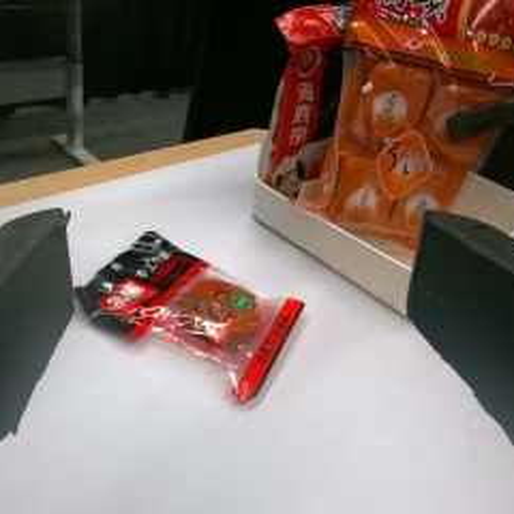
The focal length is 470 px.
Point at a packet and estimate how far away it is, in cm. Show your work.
Pixel: (159, 294)
Endpoints: (108, 264), (278, 355)
Size in pixels = sqrt((278 - 108)^2 + (355 - 264)^2) = 193 px
True size ≈ 15.5 cm
Distance from the camera = focal length * true size / size in pixels = 470 * 15.5 / 193 = 37.7 cm
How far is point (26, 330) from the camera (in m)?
0.082
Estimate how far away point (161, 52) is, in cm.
255.3
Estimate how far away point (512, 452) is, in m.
0.307
